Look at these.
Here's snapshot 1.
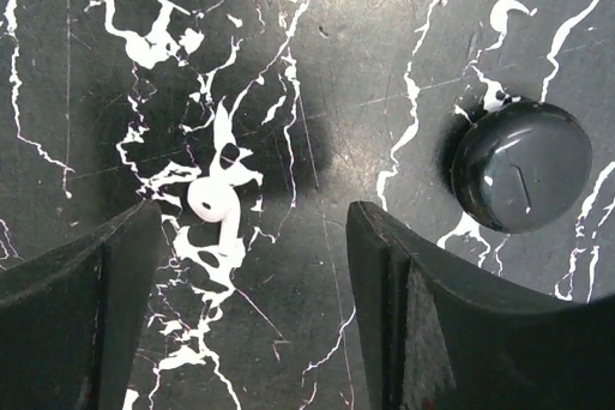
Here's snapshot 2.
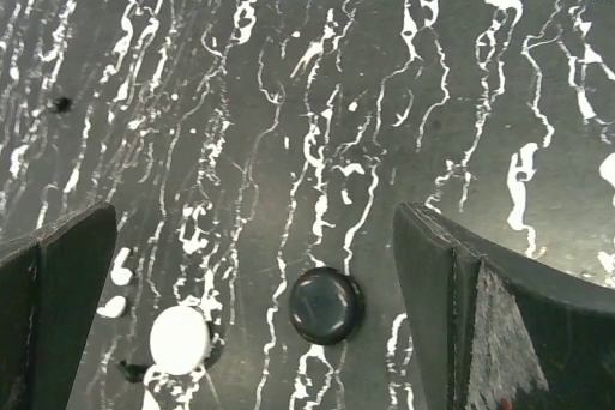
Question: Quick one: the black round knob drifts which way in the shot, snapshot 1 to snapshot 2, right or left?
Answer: left

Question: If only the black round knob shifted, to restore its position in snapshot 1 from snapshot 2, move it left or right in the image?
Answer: right

